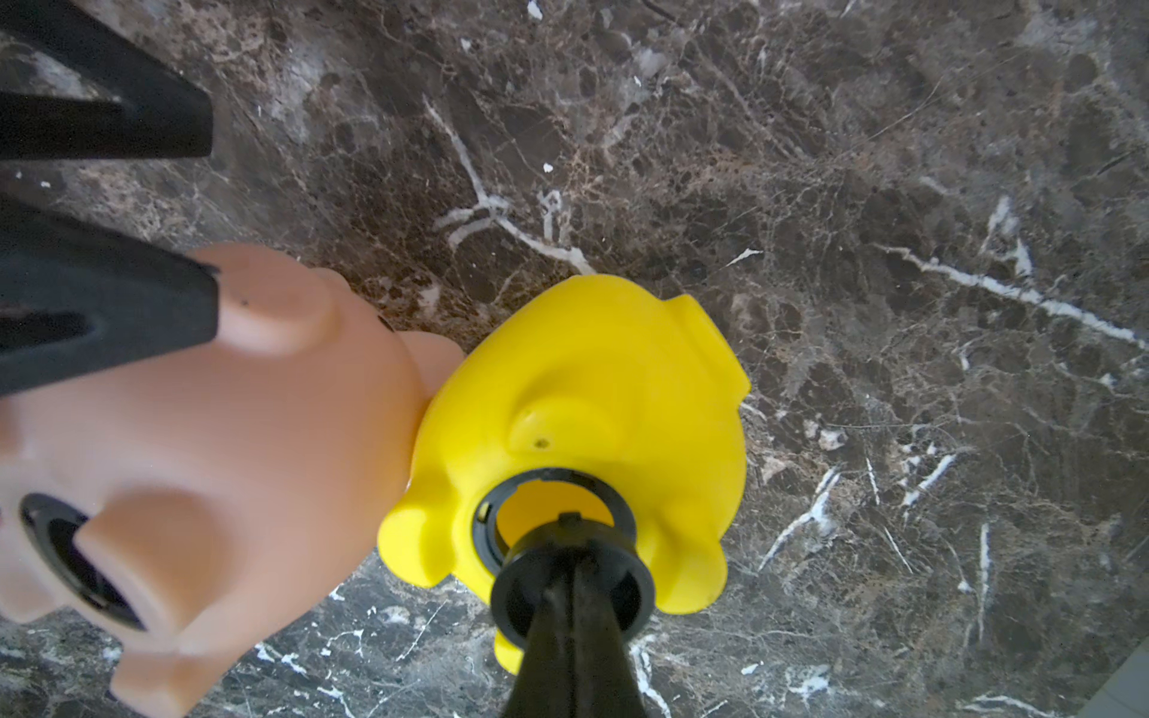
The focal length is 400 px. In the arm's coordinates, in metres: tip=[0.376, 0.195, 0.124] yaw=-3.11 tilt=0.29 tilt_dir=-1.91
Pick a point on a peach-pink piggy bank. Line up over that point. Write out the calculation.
Peach-pink piggy bank: at (205, 472)
Spot straight below the gripper: (551, 419)
Offset right in the picture: about -0.083 m
Offset up in the picture: about 0.027 m (measured in the arm's xy plane; from this camera angle, the point appears below the landing spot)
Picture right, in the arm's axes = (cos(yaw), sin(yaw)) = (cos(-3.11), sin(-3.11)) = (-1.000, -0.032)
Picture up, in the arm's axes = (-sin(yaw), cos(yaw)) = (0.032, -1.000)
Move = offset right * picture right + offset up * picture up = -0.083 * (-1.000, -0.032) + 0.027 * (0.032, -1.000) = (0.084, -0.024) m
New position = tip + move = (0.376, 0.195) + (0.084, -0.024) = (0.460, 0.171) m
Length of the move = sqrt(0.084^2 + (-0.024)^2) = 0.087 m
Lined up before moving (within 0.02 m)? 0.087 >= 0.02, so no
